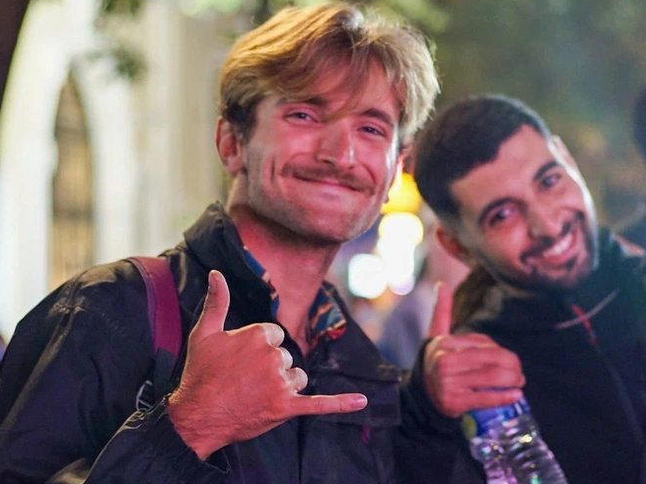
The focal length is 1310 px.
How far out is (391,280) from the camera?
15769 mm

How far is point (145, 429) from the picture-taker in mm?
2314

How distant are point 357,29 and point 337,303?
0.62 meters

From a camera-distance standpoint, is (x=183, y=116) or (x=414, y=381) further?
(x=183, y=116)

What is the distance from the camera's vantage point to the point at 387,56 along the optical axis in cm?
290

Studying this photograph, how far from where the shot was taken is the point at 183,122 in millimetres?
21684

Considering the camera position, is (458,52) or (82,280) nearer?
(82,280)

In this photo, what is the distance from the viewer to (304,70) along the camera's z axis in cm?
283

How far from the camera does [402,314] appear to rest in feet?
24.5

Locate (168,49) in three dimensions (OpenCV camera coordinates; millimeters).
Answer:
(-2472, -3074, 21065)

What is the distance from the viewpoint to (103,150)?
19.5 meters

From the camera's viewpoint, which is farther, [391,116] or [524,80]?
[524,80]

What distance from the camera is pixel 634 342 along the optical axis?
3.22m

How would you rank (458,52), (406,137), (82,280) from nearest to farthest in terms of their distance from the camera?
(82,280), (406,137), (458,52)

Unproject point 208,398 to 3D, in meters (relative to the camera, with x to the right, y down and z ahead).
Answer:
(-0.20, 0.27, 2.30)

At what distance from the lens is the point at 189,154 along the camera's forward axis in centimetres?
2196

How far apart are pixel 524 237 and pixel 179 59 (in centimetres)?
1848

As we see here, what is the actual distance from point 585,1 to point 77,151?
7.49m

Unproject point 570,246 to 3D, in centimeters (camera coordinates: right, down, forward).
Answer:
(62, 1, 326)

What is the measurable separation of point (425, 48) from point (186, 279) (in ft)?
2.85

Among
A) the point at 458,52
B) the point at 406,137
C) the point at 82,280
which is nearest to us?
the point at 82,280

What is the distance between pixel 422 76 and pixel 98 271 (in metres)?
0.91

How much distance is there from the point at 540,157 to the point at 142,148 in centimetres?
1744
